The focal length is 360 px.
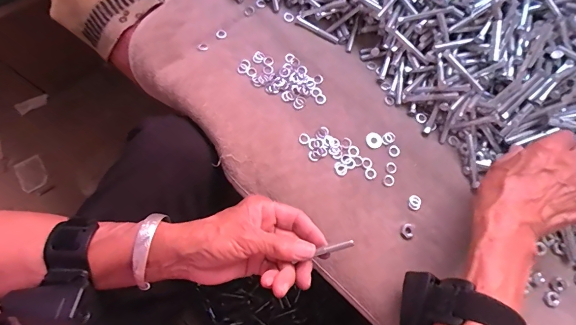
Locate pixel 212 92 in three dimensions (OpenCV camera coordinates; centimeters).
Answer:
(-8.3, -7.7, 39.9)

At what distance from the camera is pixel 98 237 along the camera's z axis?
0.306 meters

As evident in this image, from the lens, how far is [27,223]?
1.009 ft

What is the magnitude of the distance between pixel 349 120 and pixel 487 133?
0.151m

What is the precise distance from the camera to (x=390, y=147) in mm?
397

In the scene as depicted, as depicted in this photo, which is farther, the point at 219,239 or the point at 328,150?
the point at 328,150

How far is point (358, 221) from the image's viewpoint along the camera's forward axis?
37.1 centimetres

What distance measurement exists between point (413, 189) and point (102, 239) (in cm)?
30.4

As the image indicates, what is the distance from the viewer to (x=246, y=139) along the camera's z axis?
1.252ft

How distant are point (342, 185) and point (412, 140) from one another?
0.313ft

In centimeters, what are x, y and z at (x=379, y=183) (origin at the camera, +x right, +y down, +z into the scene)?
(9.8, 2.3, 38.7)

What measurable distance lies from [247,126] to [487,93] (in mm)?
262

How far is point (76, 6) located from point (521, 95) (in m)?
0.530

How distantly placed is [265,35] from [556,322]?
0.429m

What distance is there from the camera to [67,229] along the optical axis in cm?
30.5

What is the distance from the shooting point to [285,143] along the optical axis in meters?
0.390

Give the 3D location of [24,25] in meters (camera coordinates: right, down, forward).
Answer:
(-0.494, -0.256, 0.680)

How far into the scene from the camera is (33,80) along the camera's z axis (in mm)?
828

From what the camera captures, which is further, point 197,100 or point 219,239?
point 197,100

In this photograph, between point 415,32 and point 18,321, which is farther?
point 415,32

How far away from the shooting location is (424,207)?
0.383 meters
